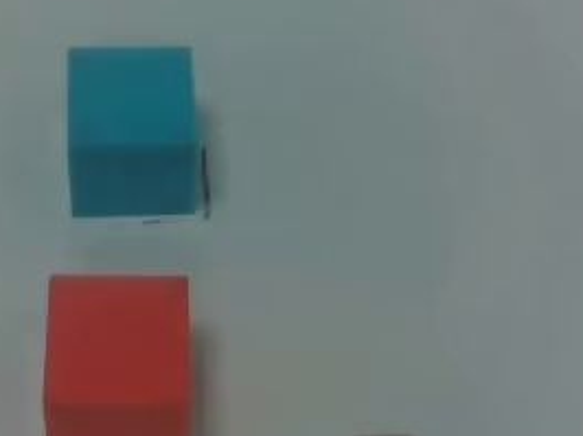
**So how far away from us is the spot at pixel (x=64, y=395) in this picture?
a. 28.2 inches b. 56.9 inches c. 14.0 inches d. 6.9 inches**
c

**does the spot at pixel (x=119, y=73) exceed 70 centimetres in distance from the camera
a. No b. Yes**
a

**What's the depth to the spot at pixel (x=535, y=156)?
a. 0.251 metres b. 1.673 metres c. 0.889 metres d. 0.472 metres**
d

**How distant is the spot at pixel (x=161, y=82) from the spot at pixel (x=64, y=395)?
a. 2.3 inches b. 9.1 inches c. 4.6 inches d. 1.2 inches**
c

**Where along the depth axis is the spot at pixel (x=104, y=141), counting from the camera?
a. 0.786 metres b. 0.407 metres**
b

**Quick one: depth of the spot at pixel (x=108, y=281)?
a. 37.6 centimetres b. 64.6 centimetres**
a

